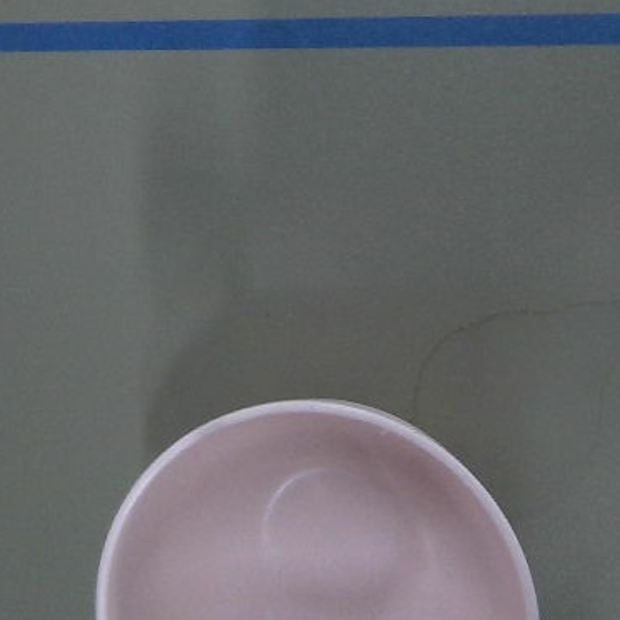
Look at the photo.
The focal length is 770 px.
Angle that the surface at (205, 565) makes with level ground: 53 degrees
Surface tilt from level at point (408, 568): 13 degrees
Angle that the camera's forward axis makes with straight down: 11 degrees
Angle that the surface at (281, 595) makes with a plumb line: 70 degrees
